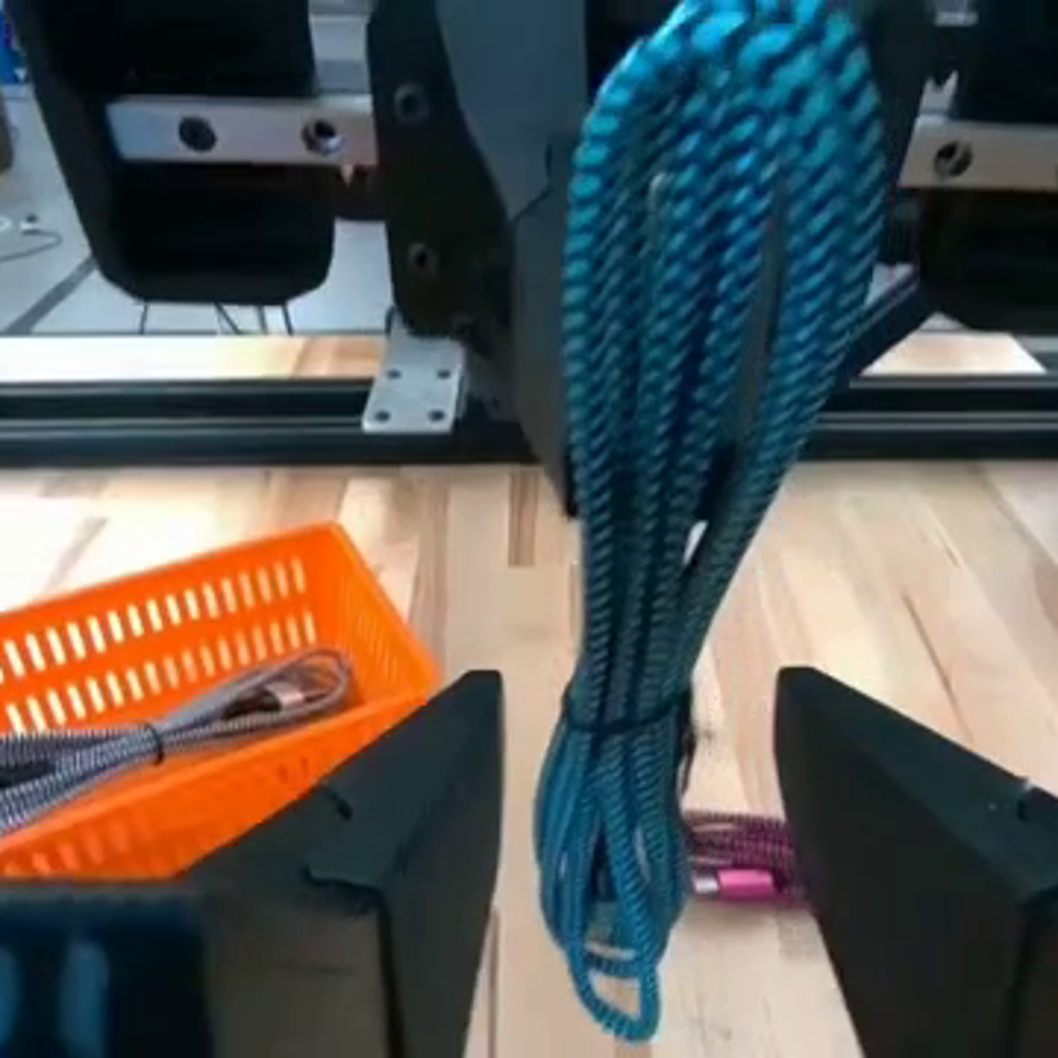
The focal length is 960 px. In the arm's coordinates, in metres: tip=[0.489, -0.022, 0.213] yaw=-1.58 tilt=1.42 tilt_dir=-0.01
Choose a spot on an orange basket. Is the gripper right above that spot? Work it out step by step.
Orange basket: at (89, 659)
Where the gripper would land: (639, 702)
Error right in the picture ≈ -0.182 m
Error up in the picture ≈ 0.200 m
Picture right, in the arm's axes = (cos(yaw), sin(yaw)) = (cos(-1.58), sin(-1.58)) = (-0.009, -1.000)
Picture up, in the arm's axes = (-sin(yaw), cos(yaw)) = (1.000, -0.009)
Move = error right × picture right + error up × picture up = -0.182 × (-0.009, -1.000) + 0.200 × (1.000, -0.009) = (0.202, 0.180) m
Target = tip + move = (0.489, -0.022) + (0.202, 0.180) = (0.691, 0.158) m
Length of the move = √(0.202² + 0.180²) = 0.271 m
Lined up (within 0.02 m)? 0.271 ≥ 0.02, so no
